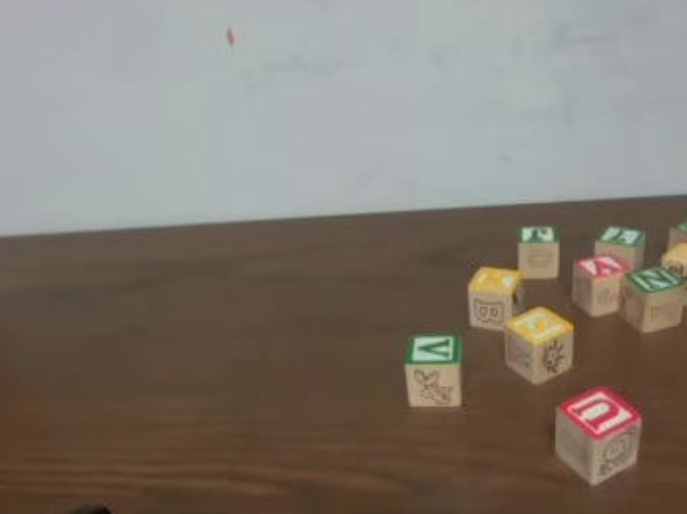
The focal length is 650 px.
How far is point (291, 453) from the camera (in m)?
0.35
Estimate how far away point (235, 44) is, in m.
0.55
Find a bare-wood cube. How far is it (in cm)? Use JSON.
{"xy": [600, 421], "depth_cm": 30.8}
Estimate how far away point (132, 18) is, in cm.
54.3
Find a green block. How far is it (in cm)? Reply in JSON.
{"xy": [431, 347], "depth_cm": 37.0}
